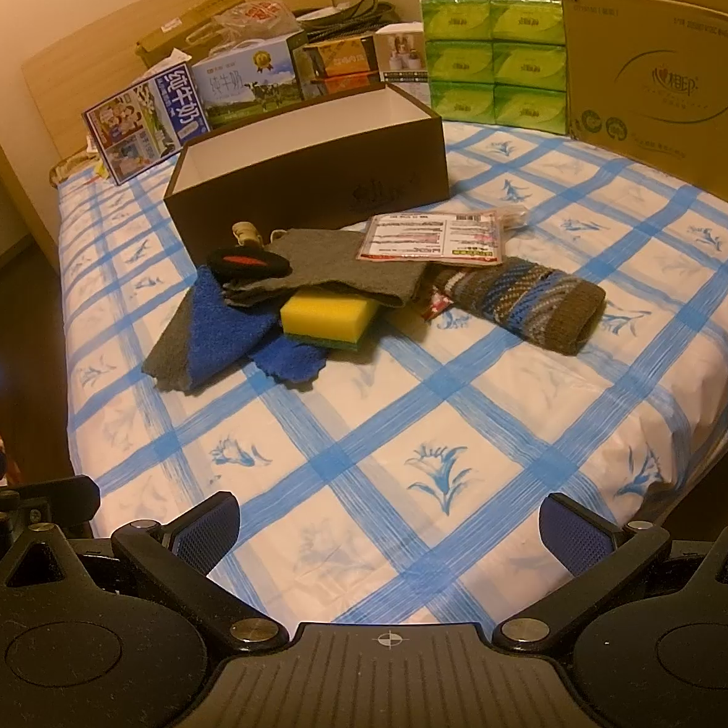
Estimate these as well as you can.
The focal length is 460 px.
(1) If someone looks at this photo as it is, which side, right or left, should they search for the striped knitted sock located at column 553, row 308?
Solution: right
(2) To move the striped knitted sock located at column 553, row 308 farther from the frame's centre, would a right or left pan of the camera help?
Solution: left
